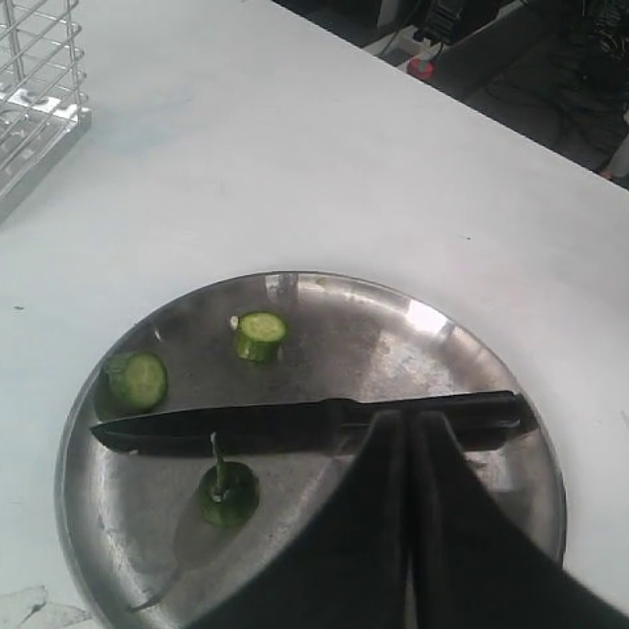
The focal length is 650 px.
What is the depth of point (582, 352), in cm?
47.0
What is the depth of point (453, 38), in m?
2.628
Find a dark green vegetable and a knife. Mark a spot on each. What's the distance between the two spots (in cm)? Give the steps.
Dark green vegetable: pixel (137, 380), depth ≈ 35.0 cm
Knife: pixel (483, 417), depth ≈ 39.2 cm
Offset in the image plane ≈ 19.3 cm
Depth offset = 39.2 - 35.0 = 4.2 cm
Distance = √(offset in the image plane² + depth offset²) = √(19.3² + 4.2²) = 19.8 cm
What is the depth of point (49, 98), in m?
0.511
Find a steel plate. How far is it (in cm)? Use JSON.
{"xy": [366, 342], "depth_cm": 42.1}
